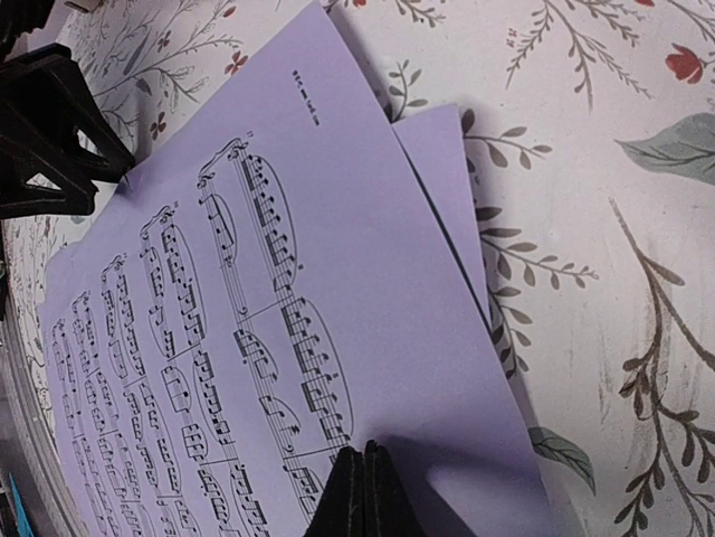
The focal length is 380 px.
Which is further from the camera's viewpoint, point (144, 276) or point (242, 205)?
point (144, 276)

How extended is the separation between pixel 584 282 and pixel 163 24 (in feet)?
0.812

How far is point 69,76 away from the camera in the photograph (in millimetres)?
139

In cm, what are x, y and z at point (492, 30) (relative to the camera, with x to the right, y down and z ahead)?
(3.8, -6.6, 8.9)

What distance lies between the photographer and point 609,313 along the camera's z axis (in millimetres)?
72

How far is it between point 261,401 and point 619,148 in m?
0.123

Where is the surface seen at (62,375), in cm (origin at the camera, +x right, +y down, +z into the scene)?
(-20.1, 7.4, 19.6)

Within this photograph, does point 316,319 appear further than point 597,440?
Yes

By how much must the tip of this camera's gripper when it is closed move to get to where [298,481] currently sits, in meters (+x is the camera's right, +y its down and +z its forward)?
(-0.020, 0.014, 0.010)

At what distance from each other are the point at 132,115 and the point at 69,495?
290mm

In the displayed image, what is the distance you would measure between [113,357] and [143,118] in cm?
12.4

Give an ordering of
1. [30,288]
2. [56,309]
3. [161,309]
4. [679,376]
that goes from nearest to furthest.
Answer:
[679,376], [161,309], [56,309], [30,288]

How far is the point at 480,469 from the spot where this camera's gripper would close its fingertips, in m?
0.031

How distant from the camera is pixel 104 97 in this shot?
0.204m

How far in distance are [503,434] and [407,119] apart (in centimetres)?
8.3

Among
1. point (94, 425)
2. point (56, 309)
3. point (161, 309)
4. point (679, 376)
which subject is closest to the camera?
point (679, 376)

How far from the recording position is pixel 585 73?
77 mm

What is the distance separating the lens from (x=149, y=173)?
15.5cm

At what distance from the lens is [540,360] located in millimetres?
79

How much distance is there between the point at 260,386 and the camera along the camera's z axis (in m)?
0.113

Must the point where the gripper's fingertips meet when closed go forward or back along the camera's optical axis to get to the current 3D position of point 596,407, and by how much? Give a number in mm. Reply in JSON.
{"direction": "back", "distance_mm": 22}

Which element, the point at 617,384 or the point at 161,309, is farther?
the point at 161,309

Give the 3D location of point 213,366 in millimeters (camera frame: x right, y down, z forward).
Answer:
(-51, 35, 124)

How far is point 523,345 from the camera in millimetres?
81

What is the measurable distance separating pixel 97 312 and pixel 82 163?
0.266ft

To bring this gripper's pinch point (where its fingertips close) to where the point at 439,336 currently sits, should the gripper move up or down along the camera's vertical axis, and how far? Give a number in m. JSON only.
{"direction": "up", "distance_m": 0.036}

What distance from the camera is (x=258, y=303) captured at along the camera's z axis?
0.115 m
